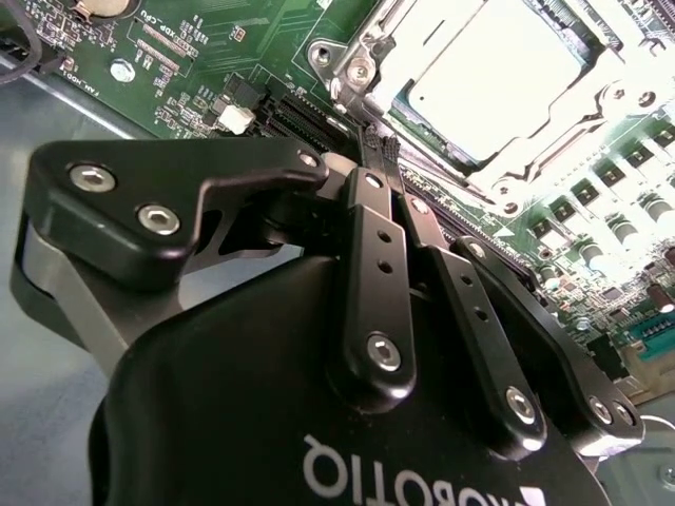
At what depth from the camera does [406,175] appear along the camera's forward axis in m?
0.162

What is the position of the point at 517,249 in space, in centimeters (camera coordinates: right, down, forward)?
(7.9, -0.1, 18.1)

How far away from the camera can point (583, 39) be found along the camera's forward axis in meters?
0.126

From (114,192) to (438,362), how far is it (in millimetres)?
72

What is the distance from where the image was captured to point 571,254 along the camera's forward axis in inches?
7.14

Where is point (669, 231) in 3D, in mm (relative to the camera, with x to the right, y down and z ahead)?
(138, -8, 171)

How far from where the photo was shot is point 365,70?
5.24 inches

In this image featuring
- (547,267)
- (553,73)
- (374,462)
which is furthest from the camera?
(547,267)

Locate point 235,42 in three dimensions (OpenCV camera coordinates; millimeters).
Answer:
(-32, -68, 136)

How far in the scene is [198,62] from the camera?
140 millimetres

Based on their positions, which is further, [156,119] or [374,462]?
[156,119]

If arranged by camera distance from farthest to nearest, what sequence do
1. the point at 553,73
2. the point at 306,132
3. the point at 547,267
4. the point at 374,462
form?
the point at 547,267, the point at 306,132, the point at 553,73, the point at 374,462

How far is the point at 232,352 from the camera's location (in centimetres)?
6.7

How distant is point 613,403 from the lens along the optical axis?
0.311 ft

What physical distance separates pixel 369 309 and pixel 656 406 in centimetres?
19.1

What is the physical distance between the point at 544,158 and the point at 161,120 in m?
0.141

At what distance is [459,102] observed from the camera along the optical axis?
13.6 centimetres

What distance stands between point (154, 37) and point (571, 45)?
13.2 centimetres

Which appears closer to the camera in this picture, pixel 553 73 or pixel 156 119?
pixel 553 73

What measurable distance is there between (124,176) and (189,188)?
1.2 centimetres

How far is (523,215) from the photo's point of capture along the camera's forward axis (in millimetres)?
170

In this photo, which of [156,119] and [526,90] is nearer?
[526,90]

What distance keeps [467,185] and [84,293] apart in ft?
0.437
